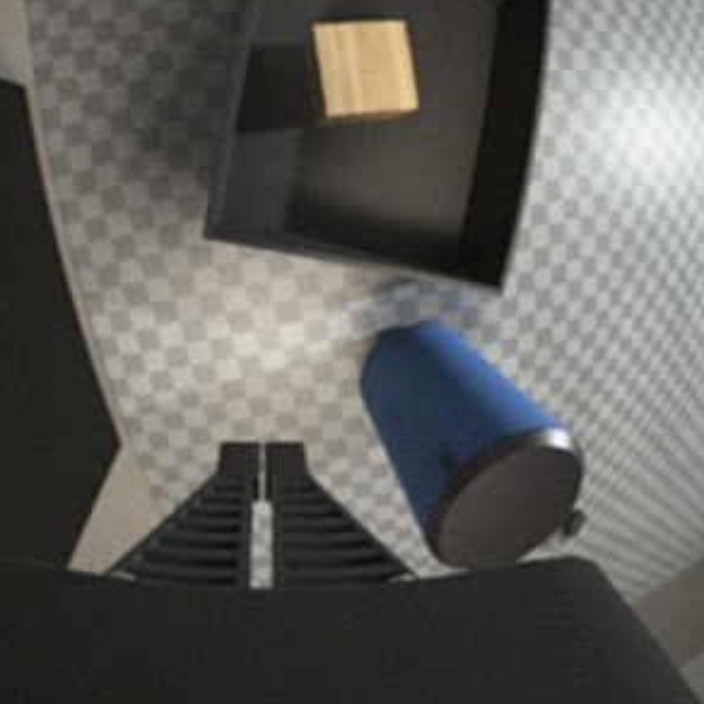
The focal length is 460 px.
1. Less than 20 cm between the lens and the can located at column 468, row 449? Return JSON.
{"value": true}
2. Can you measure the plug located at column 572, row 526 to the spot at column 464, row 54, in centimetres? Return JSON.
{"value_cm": 34.8}
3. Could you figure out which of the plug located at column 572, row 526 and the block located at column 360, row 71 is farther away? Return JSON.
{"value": "plug"}
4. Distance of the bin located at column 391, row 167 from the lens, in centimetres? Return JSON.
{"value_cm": 21.6}
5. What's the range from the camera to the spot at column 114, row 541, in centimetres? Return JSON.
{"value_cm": 112.2}
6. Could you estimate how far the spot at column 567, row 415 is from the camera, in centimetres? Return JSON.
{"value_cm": 30.6}
